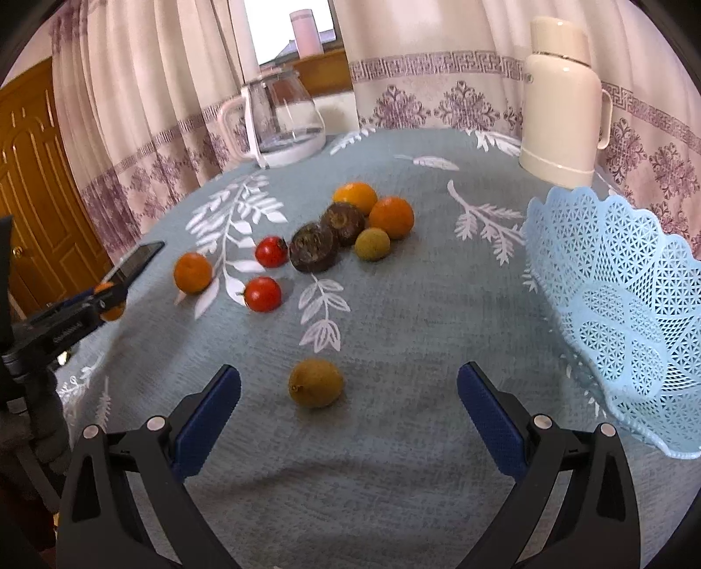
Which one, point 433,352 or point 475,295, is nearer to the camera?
point 433,352

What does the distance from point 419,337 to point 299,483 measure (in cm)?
10.6

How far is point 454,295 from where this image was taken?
6.80 inches

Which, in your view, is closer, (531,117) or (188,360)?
(188,360)

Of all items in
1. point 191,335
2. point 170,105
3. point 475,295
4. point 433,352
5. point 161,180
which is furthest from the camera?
point 161,180

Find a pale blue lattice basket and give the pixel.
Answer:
[613,306]

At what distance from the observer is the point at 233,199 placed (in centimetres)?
37.6

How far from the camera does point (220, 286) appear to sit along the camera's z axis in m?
0.23

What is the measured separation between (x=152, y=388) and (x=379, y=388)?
17.1 centimetres

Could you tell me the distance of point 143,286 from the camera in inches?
10.31

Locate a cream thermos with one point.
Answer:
(563, 100)

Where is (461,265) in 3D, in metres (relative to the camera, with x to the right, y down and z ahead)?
(0.085, -0.017, 0.190)

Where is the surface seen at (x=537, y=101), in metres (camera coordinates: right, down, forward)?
(0.245, -0.243, 0.219)

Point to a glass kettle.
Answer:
[284,122]

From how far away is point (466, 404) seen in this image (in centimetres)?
9.6

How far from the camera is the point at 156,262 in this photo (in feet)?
0.97

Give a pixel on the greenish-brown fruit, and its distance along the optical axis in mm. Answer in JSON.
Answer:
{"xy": [314, 384], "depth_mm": 127}

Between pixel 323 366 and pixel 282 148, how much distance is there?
1.474ft

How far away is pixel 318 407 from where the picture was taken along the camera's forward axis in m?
0.13

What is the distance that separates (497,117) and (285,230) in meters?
0.50

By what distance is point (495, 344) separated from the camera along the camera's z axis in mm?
140
